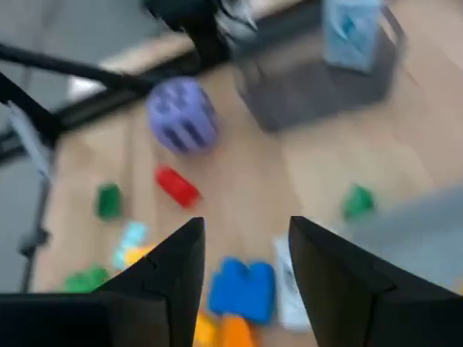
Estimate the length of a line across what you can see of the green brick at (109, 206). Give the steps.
True size ≈ 5.4 cm
Edges: (109, 184), (109, 220)
Size in pixels = 220 - 184 = 36 px
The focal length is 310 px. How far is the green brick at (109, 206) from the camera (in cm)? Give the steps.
Distance from the camera = focal length · true size / size in pixels = 310 · 5.4 / 36 = 46.5 cm
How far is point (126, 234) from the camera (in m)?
0.44
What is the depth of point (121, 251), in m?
0.43
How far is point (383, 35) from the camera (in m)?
0.38
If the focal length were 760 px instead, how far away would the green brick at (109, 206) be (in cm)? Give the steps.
Distance from the camera = focal length · true size / size in pixels = 760 · 5.4 / 36 = 114.0 cm
